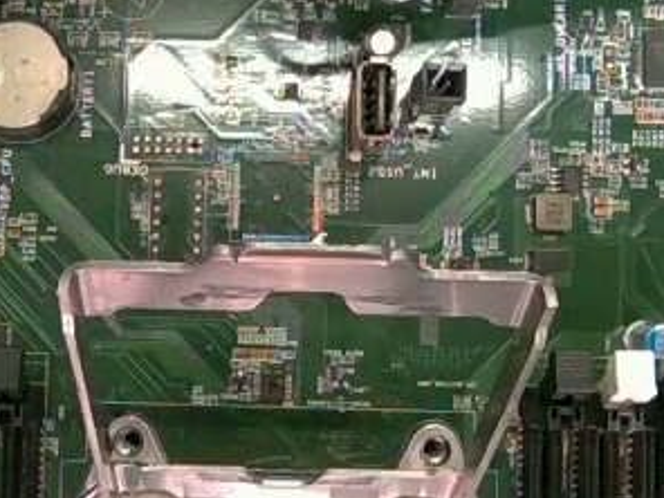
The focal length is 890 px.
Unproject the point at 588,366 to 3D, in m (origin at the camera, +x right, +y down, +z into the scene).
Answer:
(0.043, 0.020, 0.155)

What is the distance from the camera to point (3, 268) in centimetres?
16.0

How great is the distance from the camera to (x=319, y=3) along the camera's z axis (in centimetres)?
17.3

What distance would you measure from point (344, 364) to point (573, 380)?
40mm

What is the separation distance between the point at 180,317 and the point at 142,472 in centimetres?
2.9

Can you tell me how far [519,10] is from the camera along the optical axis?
0.18 meters

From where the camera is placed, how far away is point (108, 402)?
0.16 meters

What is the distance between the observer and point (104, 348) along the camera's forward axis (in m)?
0.16

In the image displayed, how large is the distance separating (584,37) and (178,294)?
4.15 inches

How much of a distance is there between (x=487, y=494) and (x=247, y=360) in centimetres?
5.0

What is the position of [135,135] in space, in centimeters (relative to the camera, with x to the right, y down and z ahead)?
(-3.7, -2.1, 16.5)

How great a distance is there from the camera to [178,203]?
6.49 inches

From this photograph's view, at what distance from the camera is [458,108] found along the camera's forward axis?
173 millimetres

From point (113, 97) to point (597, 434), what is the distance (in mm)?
108

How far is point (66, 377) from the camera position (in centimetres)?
15.8

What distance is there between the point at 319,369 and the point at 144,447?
0.04m

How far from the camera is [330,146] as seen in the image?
169 mm

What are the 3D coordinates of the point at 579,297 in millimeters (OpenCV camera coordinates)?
(46, 9, 171)
